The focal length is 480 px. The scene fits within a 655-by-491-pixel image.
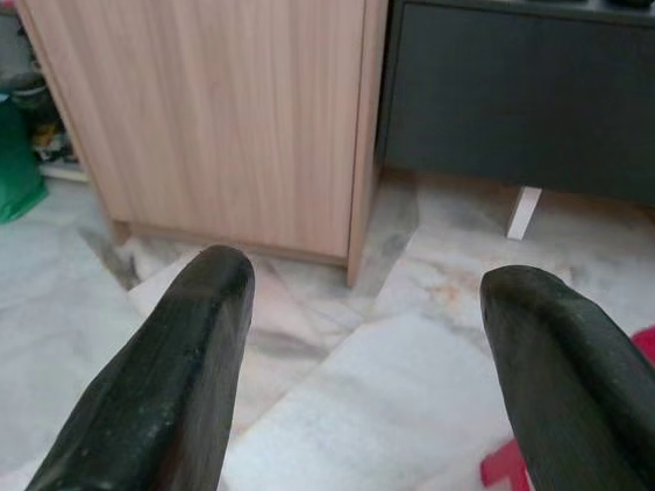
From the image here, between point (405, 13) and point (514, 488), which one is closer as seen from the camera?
point (514, 488)

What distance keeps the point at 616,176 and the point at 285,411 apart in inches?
30.12

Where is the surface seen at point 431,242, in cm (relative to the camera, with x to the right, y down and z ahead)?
(25.1, -0.6, 114.2)

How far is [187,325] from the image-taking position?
2.70 inches

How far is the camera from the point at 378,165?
103.7cm

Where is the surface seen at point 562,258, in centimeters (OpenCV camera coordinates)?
(55.9, 3.2, 111.0)

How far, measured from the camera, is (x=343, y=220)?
35.66 inches

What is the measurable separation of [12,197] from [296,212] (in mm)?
738

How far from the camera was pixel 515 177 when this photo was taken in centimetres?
94.8

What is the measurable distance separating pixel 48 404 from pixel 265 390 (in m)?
0.38

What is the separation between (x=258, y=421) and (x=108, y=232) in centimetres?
62.2

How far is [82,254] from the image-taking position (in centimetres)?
108.1

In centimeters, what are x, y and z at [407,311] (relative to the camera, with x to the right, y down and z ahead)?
(16.8, 13.8, 98.7)

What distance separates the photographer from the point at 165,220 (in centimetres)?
100.7

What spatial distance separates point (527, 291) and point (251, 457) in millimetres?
772

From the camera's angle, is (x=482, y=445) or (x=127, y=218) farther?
(x=127, y=218)

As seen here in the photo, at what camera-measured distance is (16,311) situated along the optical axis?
3.147ft

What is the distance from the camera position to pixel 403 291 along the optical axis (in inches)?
40.44

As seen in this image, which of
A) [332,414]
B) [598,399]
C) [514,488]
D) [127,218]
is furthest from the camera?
[127,218]

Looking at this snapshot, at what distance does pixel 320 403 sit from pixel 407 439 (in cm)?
16.2

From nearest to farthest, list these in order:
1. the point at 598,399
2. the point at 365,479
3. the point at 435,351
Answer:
the point at 598,399
the point at 365,479
the point at 435,351

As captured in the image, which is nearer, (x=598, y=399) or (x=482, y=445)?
(x=598, y=399)

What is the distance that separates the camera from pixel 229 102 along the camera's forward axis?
78.7 cm
